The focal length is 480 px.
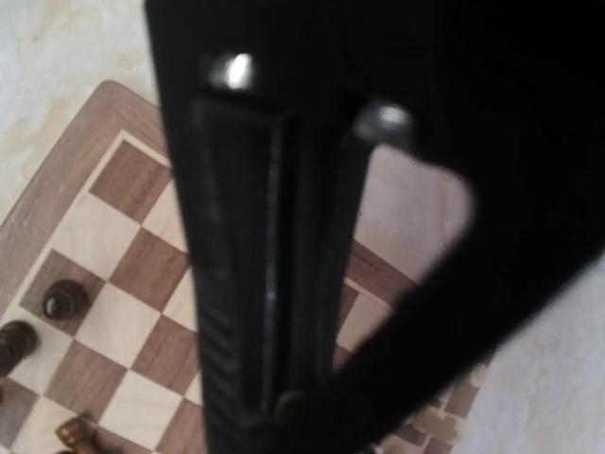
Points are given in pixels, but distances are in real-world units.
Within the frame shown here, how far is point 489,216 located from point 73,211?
211 millimetres

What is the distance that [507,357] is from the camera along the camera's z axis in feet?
1.11

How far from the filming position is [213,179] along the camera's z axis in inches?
2.45

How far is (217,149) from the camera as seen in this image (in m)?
0.06

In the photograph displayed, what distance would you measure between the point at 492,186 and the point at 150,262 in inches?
8.14

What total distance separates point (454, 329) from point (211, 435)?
4.8cm

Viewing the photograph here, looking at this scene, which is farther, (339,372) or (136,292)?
(136,292)

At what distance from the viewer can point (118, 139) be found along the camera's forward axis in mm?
221

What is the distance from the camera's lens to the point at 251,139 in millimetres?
64

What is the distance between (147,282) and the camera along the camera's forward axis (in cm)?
22.2

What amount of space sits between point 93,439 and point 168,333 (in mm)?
62

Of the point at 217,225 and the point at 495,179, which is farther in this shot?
the point at 217,225

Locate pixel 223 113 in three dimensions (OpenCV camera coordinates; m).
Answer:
(-0.010, -0.014, 0.061)

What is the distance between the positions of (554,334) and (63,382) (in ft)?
1.17

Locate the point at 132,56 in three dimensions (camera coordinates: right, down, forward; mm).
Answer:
(-91, -94, 249)

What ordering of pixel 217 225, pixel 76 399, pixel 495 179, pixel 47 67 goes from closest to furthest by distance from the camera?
1. pixel 495 179
2. pixel 217 225
3. pixel 76 399
4. pixel 47 67

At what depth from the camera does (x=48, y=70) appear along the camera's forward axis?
23.1cm

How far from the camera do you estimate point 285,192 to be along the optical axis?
2.71 inches

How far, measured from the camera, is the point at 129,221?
0.22 metres

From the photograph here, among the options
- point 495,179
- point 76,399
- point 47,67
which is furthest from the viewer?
point 47,67

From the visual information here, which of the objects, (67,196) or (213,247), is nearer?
(213,247)

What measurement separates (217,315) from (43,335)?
174mm

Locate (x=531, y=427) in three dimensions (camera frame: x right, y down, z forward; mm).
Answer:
(187, 160, 348)
